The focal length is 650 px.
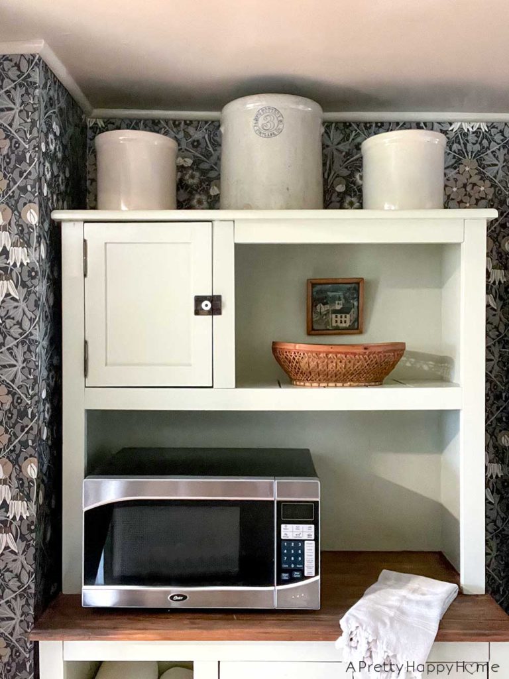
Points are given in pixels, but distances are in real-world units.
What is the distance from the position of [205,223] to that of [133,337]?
1.20ft

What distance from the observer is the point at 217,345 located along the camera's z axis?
1764mm

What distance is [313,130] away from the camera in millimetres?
1881

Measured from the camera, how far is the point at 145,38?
162cm

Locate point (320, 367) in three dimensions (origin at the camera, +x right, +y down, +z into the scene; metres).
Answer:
(0.18, 0.08, 1.79)

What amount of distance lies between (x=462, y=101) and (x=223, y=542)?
149 cm

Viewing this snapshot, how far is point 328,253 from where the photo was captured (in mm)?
2121

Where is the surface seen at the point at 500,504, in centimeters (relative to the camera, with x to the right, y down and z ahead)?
(79, 53, 209)

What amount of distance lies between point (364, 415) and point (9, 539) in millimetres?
1117

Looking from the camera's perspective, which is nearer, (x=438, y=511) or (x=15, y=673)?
(x=15, y=673)

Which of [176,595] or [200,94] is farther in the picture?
[200,94]

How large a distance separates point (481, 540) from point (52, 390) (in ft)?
4.08

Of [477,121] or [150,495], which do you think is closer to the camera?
[150,495]

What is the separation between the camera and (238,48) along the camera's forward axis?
1.66m

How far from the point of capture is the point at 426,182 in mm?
1799

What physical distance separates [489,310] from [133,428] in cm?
121

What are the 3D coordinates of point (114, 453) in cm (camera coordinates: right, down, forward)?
(-45, 37, 210)

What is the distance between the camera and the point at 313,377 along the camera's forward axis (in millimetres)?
1811

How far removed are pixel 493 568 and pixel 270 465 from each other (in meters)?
0.86

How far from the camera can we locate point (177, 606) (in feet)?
5.41

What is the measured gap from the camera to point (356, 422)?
212 centimetres
